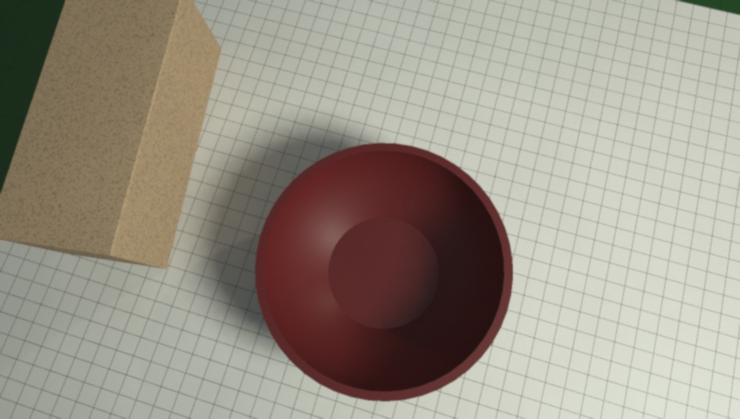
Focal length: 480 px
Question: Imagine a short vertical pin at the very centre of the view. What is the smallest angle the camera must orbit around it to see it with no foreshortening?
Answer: 77°.

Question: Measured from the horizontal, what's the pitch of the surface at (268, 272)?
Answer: 71°.

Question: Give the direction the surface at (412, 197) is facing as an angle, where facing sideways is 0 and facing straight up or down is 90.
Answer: 45°.

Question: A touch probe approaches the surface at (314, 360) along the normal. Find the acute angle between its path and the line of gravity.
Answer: 68°.

